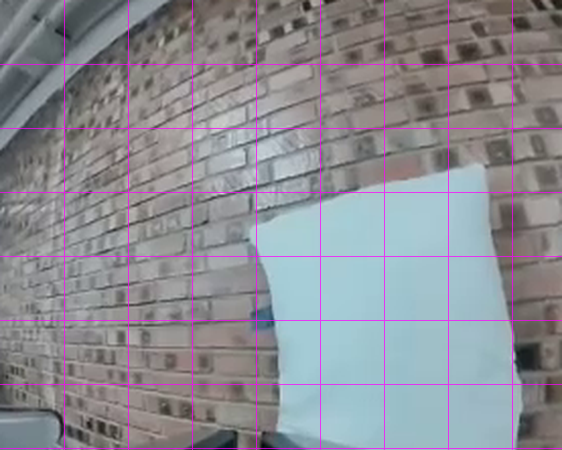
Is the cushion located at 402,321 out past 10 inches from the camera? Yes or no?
yes
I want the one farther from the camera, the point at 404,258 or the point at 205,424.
point at 205,424
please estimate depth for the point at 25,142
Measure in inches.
57
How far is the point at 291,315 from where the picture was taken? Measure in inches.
17
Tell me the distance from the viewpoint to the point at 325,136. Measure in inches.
26
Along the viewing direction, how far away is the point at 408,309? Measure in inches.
14
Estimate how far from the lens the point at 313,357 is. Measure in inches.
16
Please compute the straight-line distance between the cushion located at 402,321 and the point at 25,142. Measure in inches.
80
